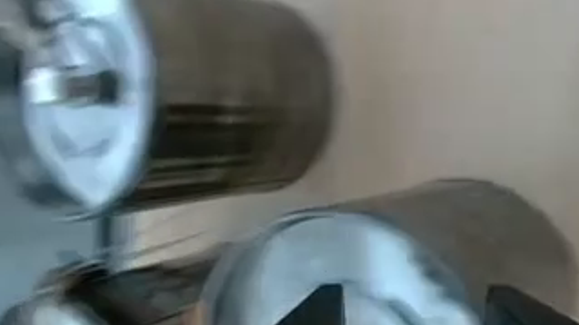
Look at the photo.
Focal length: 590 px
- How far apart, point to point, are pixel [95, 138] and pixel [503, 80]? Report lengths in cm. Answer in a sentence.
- As the crow flies, pixel [95, 138] to pixel [503, 80] is 12.5 cm.
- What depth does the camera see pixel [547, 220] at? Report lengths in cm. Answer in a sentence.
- Pixel [547, 220] has a depth from the camera of 17.7 cm.
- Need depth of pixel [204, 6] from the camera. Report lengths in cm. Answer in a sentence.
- Looking through the camera, pixel [204, 6] is about 17.8 cm away.
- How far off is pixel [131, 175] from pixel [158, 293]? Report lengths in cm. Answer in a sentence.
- The distance separating pixel [158, 293] and pixel [131, 175] is roughly 4.9 cm.
